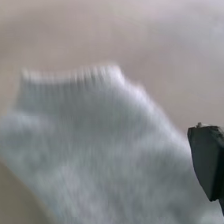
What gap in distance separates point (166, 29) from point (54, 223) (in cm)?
14.0

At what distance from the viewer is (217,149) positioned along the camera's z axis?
0.089m

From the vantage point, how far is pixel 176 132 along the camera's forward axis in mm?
157

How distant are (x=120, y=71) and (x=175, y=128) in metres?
0.052

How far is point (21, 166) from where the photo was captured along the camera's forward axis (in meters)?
0.162

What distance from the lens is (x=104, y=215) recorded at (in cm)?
13.9

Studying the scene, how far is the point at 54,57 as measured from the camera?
211 millimetres

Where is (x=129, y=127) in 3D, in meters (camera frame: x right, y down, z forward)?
(0.008, 0.008, 0.161)

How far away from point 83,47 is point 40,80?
0.041 m

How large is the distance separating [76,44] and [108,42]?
23mm

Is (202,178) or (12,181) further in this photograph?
(12,181)

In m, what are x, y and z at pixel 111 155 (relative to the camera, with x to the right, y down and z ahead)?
(-0.001, 0.022, 0.156)

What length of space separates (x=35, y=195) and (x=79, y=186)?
0.022m

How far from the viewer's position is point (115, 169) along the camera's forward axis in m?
0.151

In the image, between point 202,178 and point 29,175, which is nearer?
point 202,178

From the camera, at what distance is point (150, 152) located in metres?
0.152

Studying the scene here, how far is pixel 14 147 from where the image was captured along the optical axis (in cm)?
17.0

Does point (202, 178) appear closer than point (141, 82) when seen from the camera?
Yes

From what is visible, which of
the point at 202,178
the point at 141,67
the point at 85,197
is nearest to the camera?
the point at 202,178

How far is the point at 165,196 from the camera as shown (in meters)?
0.139

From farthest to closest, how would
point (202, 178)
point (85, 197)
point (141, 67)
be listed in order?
1. point (141, 67)
2. point (85, 197)
3. point (202, 178)

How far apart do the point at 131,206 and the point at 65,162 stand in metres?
0.040

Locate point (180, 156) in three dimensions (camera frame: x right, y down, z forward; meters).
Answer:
(0.030, 0.020, 0.148)
